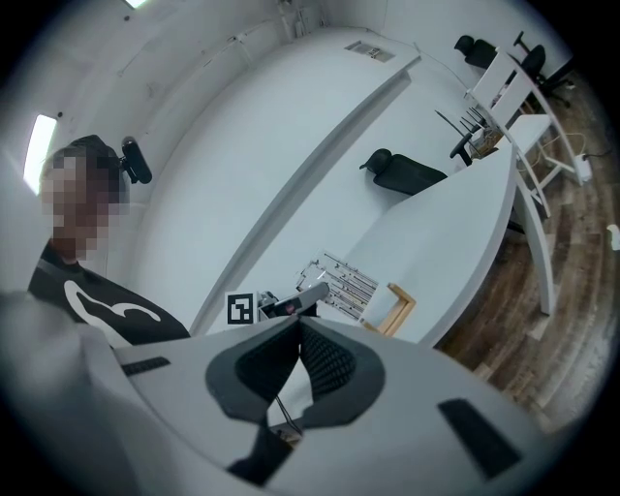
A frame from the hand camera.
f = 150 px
the holder at 399,308 depth (from camera): 0.239 m
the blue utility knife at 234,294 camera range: Blue utility knife not visible
